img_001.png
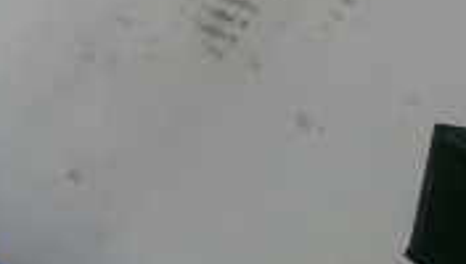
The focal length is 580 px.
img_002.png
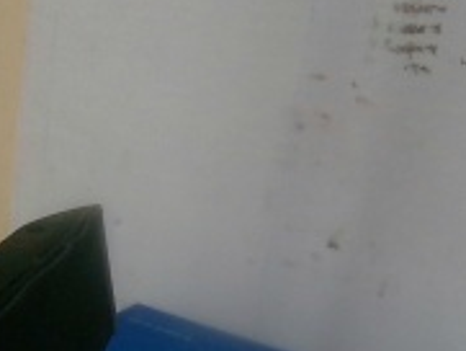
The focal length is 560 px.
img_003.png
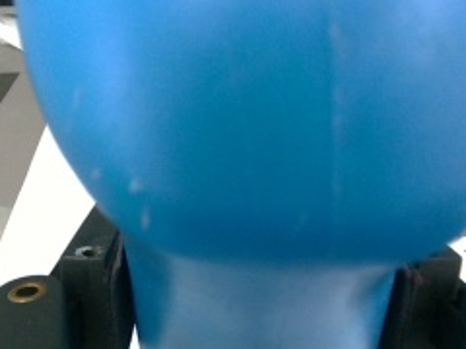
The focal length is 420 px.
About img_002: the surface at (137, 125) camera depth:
39 cm
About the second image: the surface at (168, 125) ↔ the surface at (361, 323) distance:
18 cm
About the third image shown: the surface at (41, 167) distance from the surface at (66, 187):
3 cm
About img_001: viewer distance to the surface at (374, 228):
36 cm
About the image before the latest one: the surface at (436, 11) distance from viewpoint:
31 cm
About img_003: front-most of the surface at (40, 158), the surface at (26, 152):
the surface at (40, 158)
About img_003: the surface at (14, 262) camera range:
20 cm
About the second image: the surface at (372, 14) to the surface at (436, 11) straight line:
4 cm
